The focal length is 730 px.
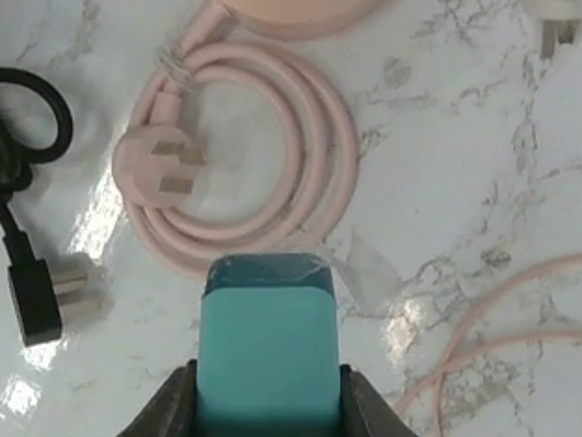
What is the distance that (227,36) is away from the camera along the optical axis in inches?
13.45

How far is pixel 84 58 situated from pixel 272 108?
93mm

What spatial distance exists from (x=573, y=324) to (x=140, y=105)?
0.738 feet

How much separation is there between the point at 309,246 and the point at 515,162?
101mm

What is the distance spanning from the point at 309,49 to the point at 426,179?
8.0 centimetres

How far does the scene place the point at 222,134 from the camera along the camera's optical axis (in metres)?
0.343

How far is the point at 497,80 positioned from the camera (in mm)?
335

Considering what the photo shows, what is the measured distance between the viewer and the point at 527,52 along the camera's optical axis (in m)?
0.334

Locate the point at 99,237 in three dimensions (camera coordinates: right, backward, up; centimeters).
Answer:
(-9.2, -35.0, -0.9)

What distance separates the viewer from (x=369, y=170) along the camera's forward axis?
340 mm

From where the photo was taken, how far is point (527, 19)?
1.093ft

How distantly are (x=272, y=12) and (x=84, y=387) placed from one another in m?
0.198

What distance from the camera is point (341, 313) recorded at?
0.342 m

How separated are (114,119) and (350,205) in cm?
11.9

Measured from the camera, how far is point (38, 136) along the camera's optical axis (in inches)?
13.79

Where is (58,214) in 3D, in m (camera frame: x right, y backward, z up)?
(-0.112, -0.351, 0.001)

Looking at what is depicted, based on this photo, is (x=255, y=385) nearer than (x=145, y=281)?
Yes

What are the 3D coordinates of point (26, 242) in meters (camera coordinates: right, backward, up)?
(-0.124, -0.338, -0.012)

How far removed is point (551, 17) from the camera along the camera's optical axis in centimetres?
30.5

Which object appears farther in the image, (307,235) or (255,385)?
(307,235)
